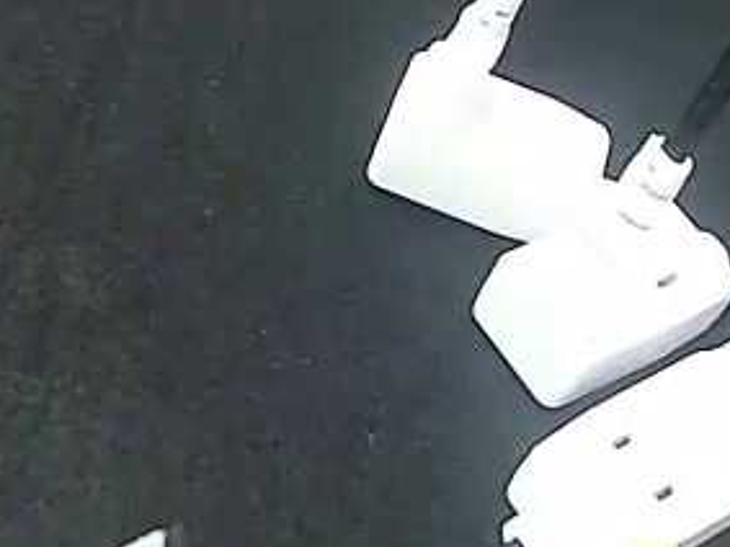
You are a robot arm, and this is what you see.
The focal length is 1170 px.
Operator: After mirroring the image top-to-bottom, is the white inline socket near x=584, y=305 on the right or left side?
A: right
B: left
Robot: A
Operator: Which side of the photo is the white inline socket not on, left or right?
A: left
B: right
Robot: A
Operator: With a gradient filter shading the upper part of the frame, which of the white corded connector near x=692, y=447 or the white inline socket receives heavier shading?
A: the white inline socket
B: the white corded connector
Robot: A
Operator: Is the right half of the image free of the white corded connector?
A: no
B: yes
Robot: A
